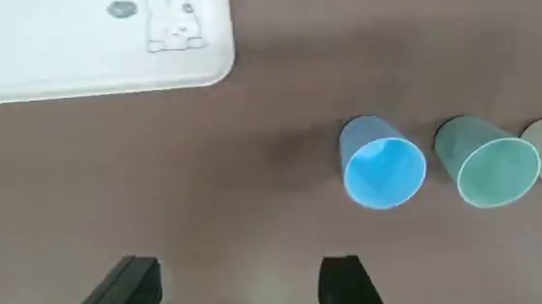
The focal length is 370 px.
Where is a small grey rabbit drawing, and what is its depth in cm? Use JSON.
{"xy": [174, 20], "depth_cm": 36.3}
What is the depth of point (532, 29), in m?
0.373
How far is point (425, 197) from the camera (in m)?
0.460
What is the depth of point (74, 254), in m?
0.492
